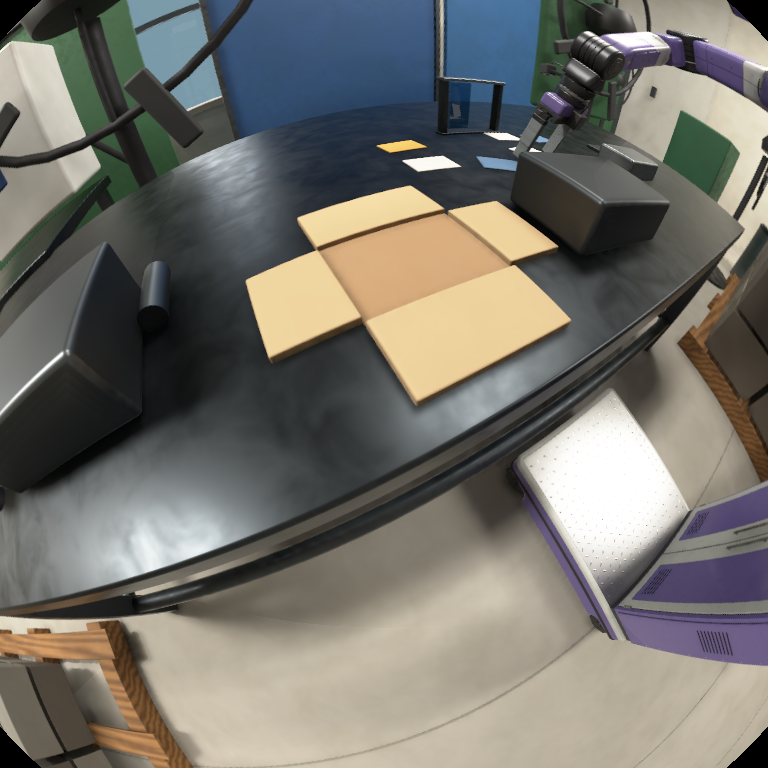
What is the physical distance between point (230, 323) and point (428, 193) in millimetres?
304

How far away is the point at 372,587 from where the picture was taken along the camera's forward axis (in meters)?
0.836

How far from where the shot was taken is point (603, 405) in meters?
0.894

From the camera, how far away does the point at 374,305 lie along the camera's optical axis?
25.4 centimetres

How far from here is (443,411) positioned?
0.682 feet

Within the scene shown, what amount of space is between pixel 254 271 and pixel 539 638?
1230mm

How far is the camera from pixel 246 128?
148.2 cm

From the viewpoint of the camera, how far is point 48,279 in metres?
0.421

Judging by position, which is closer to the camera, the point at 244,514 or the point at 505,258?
the point at 244,514

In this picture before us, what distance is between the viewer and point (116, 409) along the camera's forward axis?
19.1cm

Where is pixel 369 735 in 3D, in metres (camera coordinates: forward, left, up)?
(0.543, 0.048, -1.163)

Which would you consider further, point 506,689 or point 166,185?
point 506,689

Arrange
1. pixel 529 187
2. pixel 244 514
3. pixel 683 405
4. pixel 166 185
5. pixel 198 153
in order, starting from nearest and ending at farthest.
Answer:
pixel 244 514
pixel 529 187
pixel 166 185
pixel 683 405
pixel 198 153

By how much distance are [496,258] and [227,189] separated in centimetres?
48.4

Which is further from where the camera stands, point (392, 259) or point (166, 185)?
point (166, 185)

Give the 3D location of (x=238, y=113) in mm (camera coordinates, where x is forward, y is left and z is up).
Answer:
(1360, 982, 1825)

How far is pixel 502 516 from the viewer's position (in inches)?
36.39

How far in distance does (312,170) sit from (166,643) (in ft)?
5.129

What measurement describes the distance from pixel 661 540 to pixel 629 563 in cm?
16.6

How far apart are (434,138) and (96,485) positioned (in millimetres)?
787

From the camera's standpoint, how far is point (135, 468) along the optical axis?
19.3 centimetres

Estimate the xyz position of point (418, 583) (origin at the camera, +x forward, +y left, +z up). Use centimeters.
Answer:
(83.6, -10.9, -63.0)

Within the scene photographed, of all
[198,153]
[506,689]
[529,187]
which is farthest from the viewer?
[198,153]
